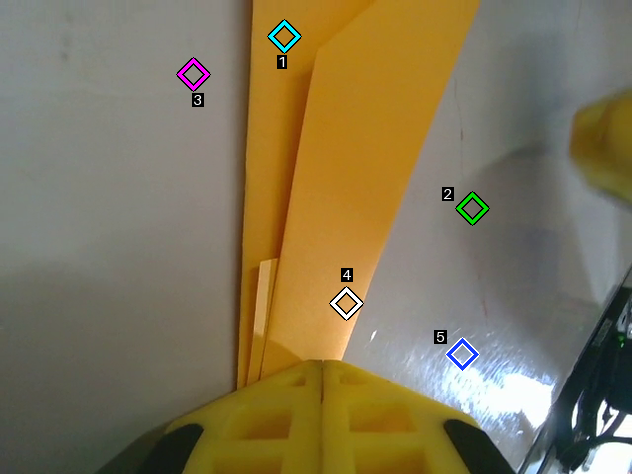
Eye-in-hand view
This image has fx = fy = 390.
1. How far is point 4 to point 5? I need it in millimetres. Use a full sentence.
The real-world distance between point 4 and point 5 is approximately 83 mm.
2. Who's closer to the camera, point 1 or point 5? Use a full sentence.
Of point 1 and point 5, nearest the camera position is point 1.
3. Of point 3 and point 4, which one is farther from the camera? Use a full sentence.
Of point 4 and point 3, the more remote from the camera is point 4.
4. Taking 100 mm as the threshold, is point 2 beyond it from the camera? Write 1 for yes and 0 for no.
1
